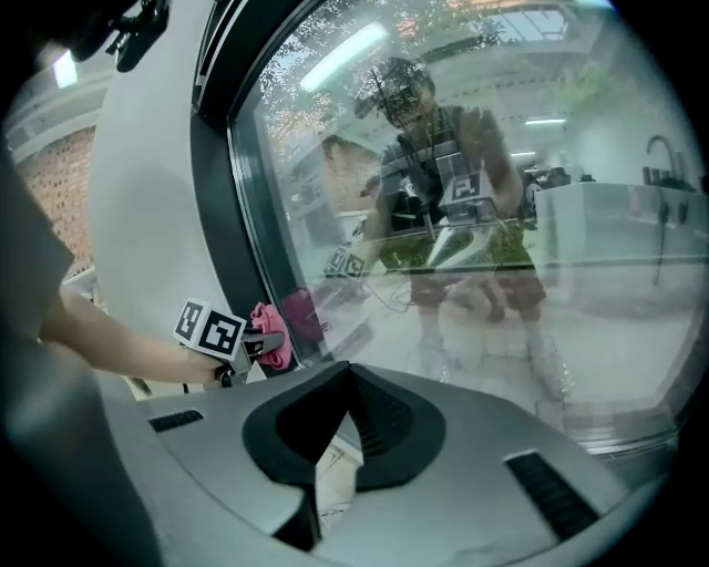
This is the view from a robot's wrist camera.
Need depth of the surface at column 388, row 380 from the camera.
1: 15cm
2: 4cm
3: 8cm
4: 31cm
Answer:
3
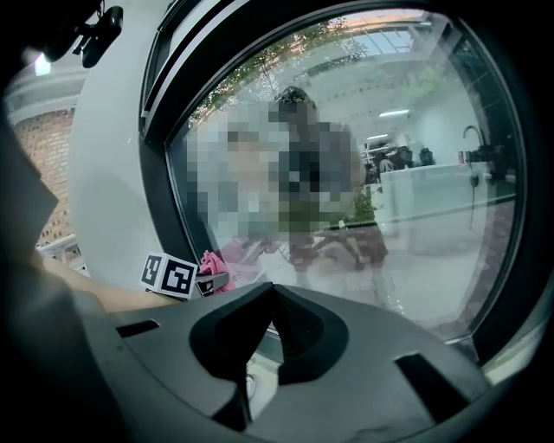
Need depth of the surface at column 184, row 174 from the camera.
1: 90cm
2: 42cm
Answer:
2
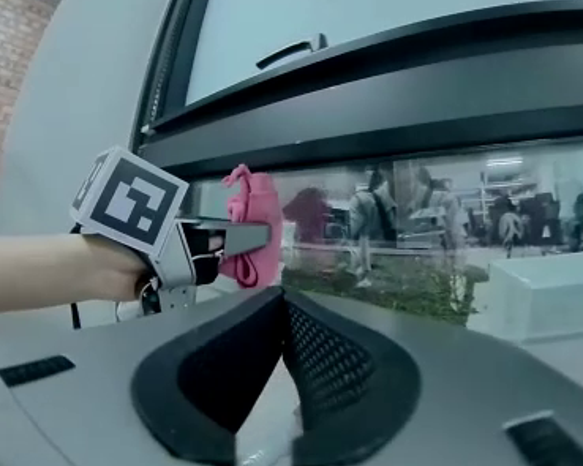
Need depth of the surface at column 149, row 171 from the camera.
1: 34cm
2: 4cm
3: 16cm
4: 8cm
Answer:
3
